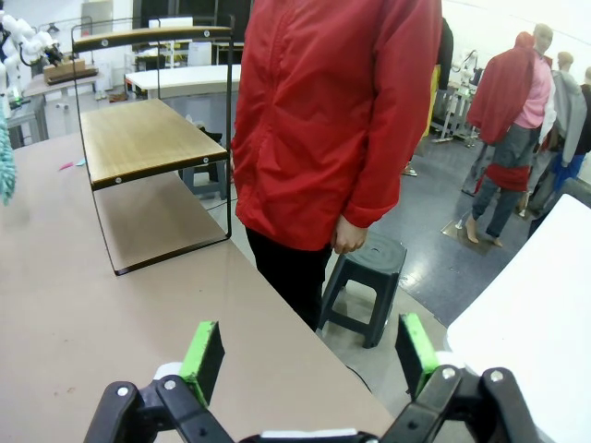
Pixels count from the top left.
Measure how much further back the surface at (57, 29) is relative to the surface at (456, 245). Measure in cm. Roughly is fine. Number only. 125
Depth estimate for the surface at (583, 218), please. Measure in cm. Roughly is fine. Number only. 89
At what distance from the camera does the surface at (322, 121) appear? Measure in cm. Roughly is fine. Number only. 56
What's the distance to the surface at (213, 275) from the camera position? Measure in cm. Roughly is fine. Number only. 50
I'm trying to tell which is farther from the camera, the surface at (489, 321) or the surface at (511, 168). surface at (511, 168)
